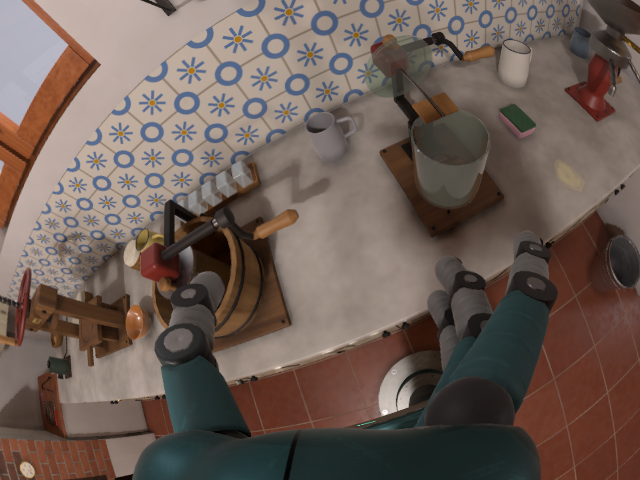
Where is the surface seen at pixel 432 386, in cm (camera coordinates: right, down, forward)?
(48.3, 62.9, 93.8)

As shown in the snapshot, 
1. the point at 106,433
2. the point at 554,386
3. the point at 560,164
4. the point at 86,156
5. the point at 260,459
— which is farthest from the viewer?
the point at 106,433

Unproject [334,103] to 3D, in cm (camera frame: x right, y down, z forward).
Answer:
(4.6, -42.9, 75.1)

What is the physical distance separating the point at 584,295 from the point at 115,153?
2176 mm

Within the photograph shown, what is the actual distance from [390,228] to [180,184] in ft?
2.326

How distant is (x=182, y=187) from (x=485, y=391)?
38.25 inches

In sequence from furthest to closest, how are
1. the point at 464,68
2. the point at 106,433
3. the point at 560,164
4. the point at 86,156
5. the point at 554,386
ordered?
the point at 106,433, the point at 554,386, the point at 464,68, the point at 86,156, the point at 560,164

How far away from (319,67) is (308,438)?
78.3 centimetres

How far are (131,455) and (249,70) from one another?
2.520 meters

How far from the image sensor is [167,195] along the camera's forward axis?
83.2 centimetres

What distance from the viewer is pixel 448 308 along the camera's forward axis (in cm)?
12.5

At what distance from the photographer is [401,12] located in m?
0.511

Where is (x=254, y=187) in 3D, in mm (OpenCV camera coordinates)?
(-193, -155, 751)

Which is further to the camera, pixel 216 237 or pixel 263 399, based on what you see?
pixel 263 399

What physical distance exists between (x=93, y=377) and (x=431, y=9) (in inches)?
74.68

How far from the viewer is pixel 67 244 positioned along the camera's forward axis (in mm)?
779

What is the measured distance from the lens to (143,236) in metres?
0.750

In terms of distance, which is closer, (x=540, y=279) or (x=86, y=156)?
(x=540, y=279)

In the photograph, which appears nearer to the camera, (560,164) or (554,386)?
(560,164)

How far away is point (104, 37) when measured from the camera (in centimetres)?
32.6

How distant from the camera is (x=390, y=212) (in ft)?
1.894

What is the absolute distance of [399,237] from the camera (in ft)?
1.802

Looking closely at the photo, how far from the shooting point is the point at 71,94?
0.486 metres
